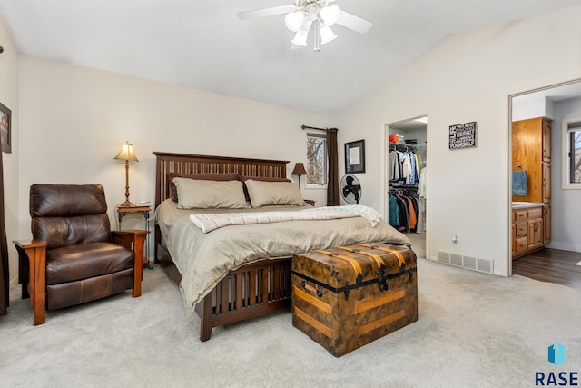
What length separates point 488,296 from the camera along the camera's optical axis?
2510mm

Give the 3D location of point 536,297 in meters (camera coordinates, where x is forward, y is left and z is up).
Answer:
(2.48, -2.14, -0.90)

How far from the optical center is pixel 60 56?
3041mm

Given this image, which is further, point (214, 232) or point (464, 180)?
point (464, 180)

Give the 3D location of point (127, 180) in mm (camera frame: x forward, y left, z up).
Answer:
(3391, 1939, 162)

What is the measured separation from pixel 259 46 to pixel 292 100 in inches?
53.1

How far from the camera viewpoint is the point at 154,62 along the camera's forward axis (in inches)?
131

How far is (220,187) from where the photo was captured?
3.32 m

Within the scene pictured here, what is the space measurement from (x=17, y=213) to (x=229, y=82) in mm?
2781

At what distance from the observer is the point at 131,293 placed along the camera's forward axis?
102 inches

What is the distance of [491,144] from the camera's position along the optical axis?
3211 mm

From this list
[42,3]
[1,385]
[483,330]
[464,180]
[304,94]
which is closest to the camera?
[1,385]

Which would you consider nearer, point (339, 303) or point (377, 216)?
point (339, 303)

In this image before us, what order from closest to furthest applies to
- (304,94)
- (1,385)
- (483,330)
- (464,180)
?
1. (1,385)
2. (483,330)
3. (464,180)
4. (304,94)

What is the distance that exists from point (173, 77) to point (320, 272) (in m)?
3.24

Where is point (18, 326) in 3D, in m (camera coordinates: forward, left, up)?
(1.95, 1.86, -0.91)

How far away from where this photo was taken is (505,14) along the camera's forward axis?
2.92m

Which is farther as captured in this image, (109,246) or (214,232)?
(109,246)

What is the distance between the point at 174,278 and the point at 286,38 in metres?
2.80

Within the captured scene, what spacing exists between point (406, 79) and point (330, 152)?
5.48 feet

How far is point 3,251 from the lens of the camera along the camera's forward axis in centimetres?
206

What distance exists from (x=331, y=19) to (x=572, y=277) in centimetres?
361

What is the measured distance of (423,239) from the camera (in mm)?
5238
